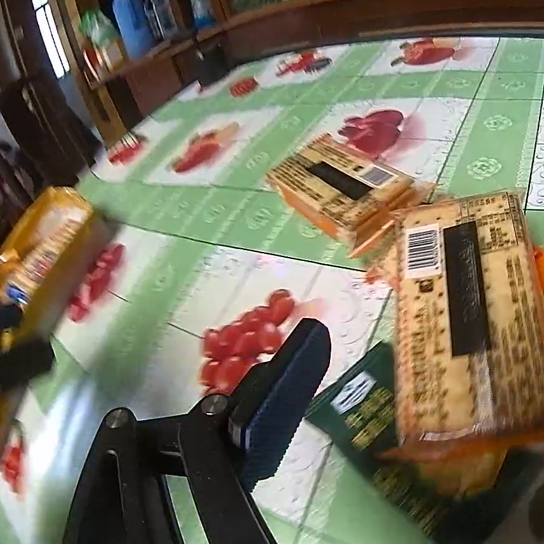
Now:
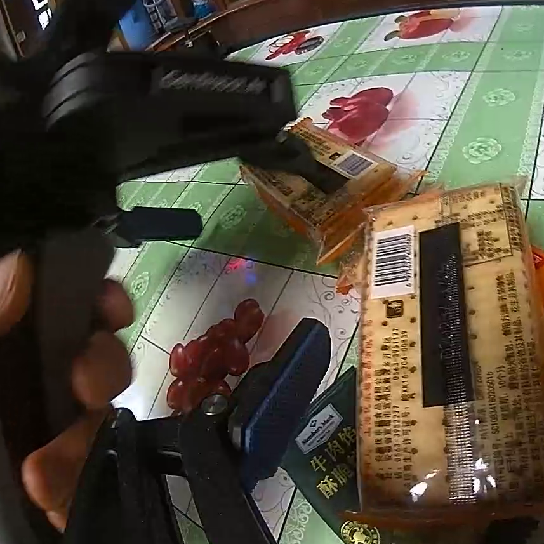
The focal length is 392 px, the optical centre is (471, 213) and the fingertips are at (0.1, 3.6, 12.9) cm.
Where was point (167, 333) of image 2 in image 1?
[198, 320]
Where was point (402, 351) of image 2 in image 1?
[433, 317]
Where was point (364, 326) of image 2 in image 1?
[399, 301]
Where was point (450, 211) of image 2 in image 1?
[467, 212]
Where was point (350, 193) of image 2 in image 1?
[375, 199]
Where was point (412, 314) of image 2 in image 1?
[440, 290]
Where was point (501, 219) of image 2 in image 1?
[508, 219]
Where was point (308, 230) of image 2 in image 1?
[339, 230]
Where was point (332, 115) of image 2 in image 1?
[348, 133]
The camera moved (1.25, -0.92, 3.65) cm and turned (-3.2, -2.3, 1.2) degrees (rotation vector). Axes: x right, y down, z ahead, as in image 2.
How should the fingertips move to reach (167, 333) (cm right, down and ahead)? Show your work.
In image 1: (198, 320)
Lens distortion: too large to triangulate
Depth by eye ~ 15.8 cm
Right of the camera ~ -16.6 cm
Down from the camera ~ 6.5 cm
Offset = (right, down, depth) - fingertips = (-16.6, 6.5, 15.8) - (0.1, 3.6, 12.9) = (-16.7, 2.9, 2.9) cm
Between the fingers? no
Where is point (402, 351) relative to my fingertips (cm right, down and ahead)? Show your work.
In image 1: (433, 317)
Lens distortion: small
Corrected for the turn = (433, 317) rotated by (3.2, 2.3, -1.2) degrees = (451, 294)
Disparity in y = 294 - 351 = -57 px
Pixels from centre = 294 - 213 = 81 px
Depth = (focal length * move down - pixels from centre * move ahead) / disparity = (392 * (-0.92) - 81 * 3.65) / (-57) = (-360.64 - 295.65) / (-57) = -656.29 / (-57) = 11.5 cm
Right of the camera ~ -2.2 cm
Down from the camera ~ 4.3 cm
Offset = (right, down, depth) - fingertips = (-2.2, 4.3, 11.5) - (0.1, 3.6, 12.9) = (-2.3, 0.7, -1.4) cm
Between the fingers? maybe
